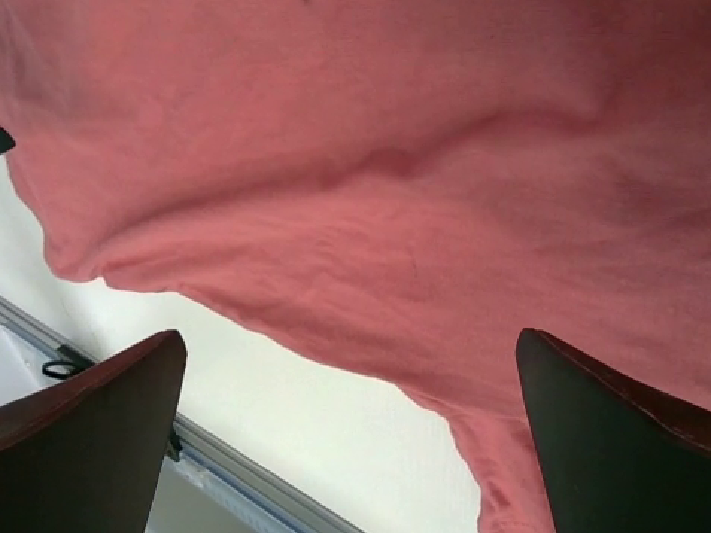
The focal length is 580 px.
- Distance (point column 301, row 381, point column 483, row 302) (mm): 160
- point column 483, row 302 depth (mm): 223
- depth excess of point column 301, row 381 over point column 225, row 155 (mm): 74
